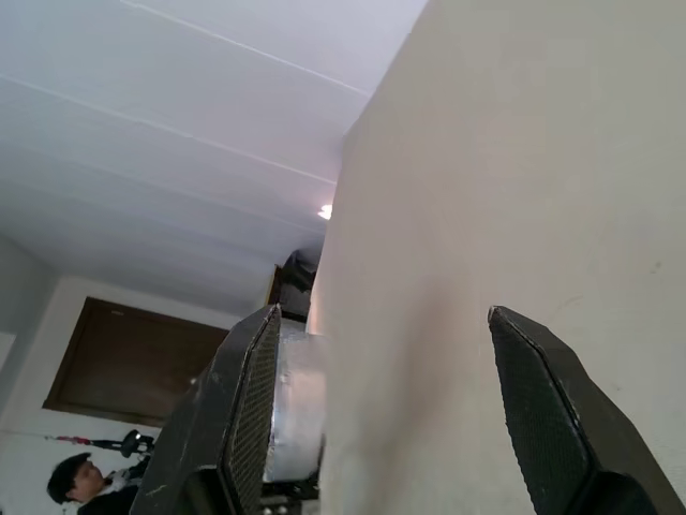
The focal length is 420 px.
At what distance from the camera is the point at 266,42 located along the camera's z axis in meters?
0.80

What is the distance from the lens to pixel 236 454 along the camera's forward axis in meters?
0.07

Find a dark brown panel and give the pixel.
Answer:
(129, 371)

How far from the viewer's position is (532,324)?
0.305ft

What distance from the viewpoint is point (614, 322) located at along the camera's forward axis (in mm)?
167

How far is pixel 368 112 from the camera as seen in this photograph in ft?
2.73

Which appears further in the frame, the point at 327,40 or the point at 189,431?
the point at 327,40

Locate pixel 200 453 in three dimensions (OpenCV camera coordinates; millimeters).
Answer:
(-21, 30, 64)

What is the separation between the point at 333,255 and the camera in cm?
76.7

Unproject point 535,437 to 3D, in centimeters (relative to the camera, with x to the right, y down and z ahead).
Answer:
(3.9, 3.5, 8.2)

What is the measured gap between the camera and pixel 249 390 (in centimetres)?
7.6

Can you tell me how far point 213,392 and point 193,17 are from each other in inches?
34.68

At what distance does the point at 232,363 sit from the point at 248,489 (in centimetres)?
2.2

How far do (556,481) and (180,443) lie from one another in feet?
0.21

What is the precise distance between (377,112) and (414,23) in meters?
0.15

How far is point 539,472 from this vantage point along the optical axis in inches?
3.13
